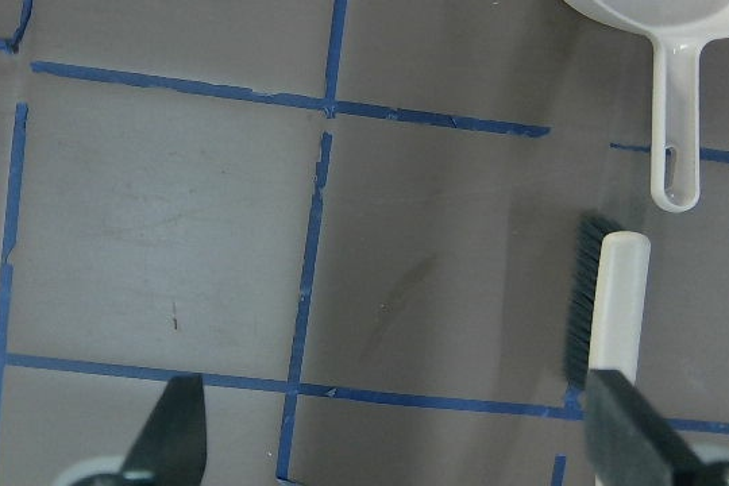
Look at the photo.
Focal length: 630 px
[request] In the tool frame, what is the left/right and up/down move toward the handle at column 677, row 57? In mm, please. Roughly is fine. Answer in JSON. Use signs: + is left and down.
[reply] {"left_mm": -230, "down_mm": -101}
[request] The handle at column 677, row 57: still ahead of the fingertips after they advance 230 millimeters in the direction they face? Answer in JSON.
[reply] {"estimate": true}
